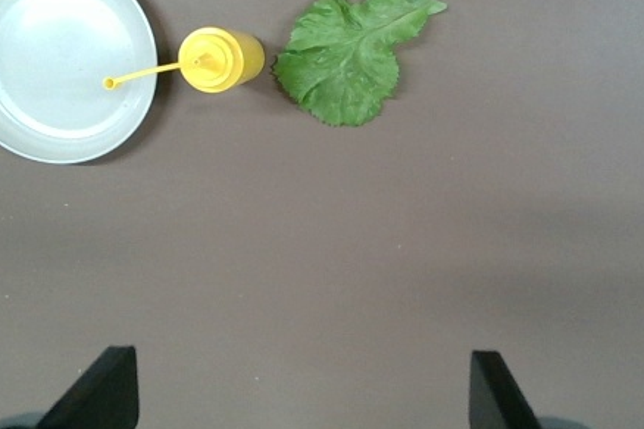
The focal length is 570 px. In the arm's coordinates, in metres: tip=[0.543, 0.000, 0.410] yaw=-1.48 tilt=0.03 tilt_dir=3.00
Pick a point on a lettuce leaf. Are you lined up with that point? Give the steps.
Lettuce leaf: at (337, 65)
Going straight down, the gripper lands at: (334, 155)
Gap right in the picture ≈ 0.005 m
Gap up in the picture ≈ 0.089 m
Picture right, in the arm's axes = (cos(yaw), sin(yaw)) = (cos(-1.48), sin(-1.48)) = (0.091, -0.996)
Picture up, in the arm's axes = (-sin(yaw), cos(yaw)) = (0.996, 0.091)
Move = gap right × picture right + gap up × picture up = 0.005 × (0.091, -0.996) + 0.089 × (0.996, 0.091) = (0.089, 0.003) m
Target = tip + move = (0.543, 0.000) + (0.089, 0.003) = (0.632, 0.003) m
Length of the move = √(0.089² + 0.003²) = 0.089 m
Lined up (within 0.02 m)? 0.089 ≥ 0.02, so no
